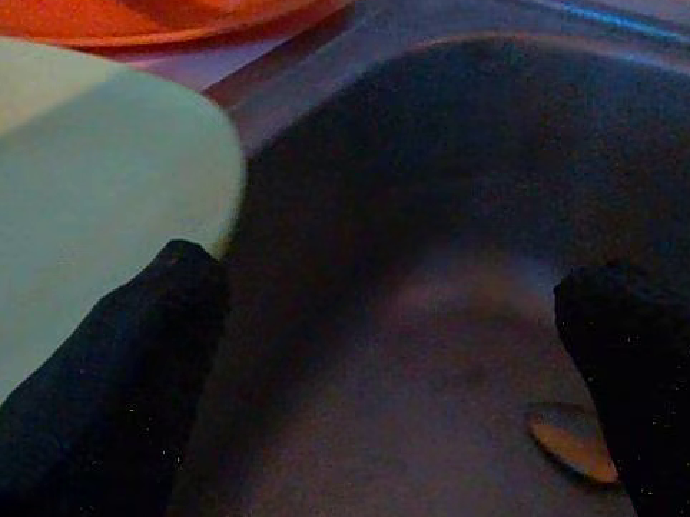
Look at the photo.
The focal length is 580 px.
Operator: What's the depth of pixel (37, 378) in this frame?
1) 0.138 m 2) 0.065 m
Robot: 2)
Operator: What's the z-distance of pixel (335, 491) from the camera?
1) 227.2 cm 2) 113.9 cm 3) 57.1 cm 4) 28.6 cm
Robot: 4)
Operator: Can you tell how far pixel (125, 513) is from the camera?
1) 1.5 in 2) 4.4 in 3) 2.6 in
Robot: 3)
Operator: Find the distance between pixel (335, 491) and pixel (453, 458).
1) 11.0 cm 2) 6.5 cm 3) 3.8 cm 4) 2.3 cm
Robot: 2)
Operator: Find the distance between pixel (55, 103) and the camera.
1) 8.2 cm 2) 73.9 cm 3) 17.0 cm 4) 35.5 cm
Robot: 3)
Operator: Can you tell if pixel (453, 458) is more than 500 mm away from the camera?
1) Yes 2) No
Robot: 2)
